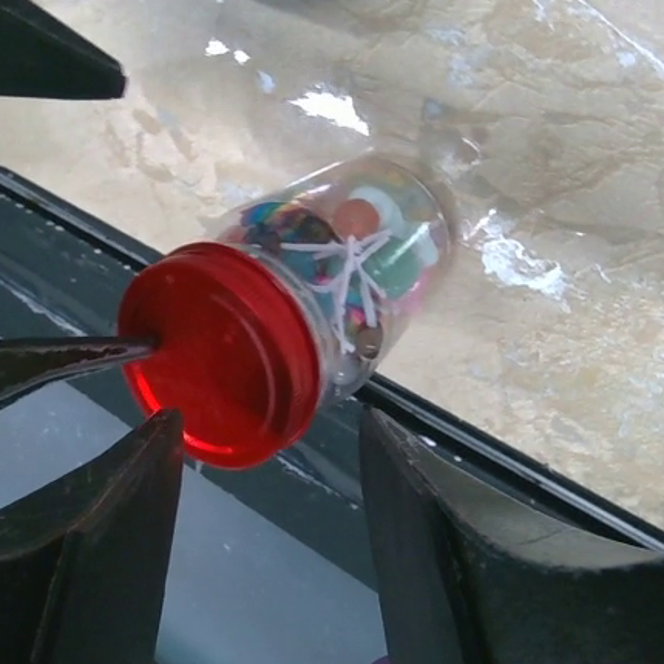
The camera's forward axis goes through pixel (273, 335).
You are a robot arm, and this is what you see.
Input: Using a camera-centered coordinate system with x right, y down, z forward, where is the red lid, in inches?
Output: (-0.4, 0.3, 6.3)
